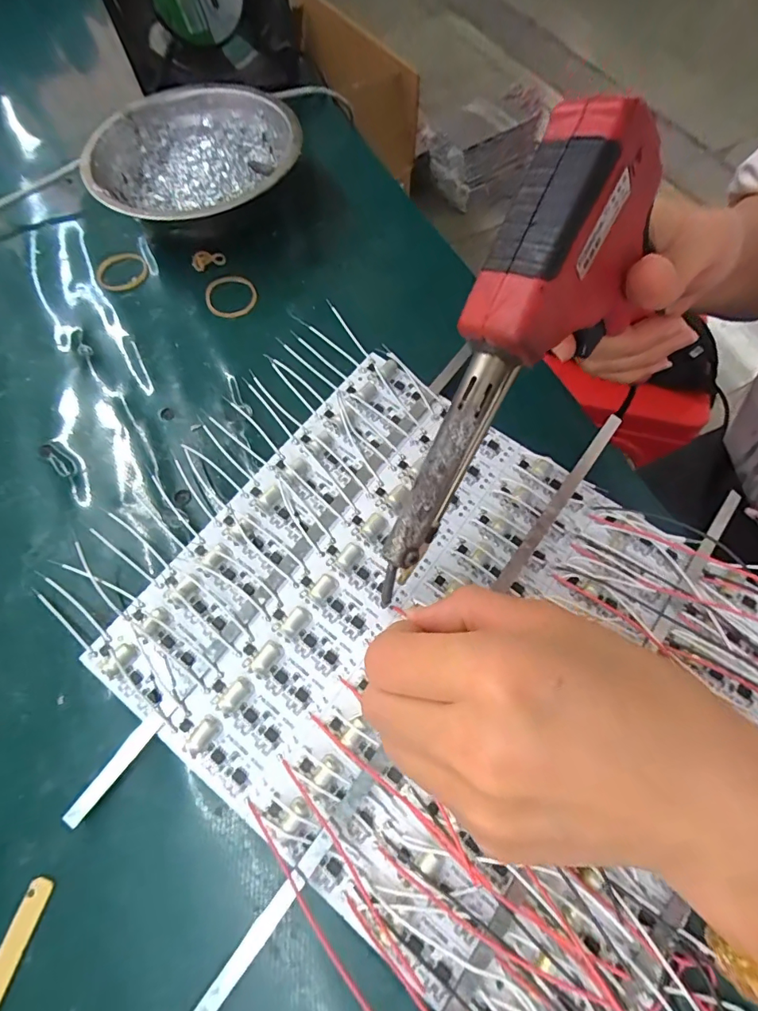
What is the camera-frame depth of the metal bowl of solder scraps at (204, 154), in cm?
29.5
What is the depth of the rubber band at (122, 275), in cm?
29.3
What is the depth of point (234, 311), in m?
0.28
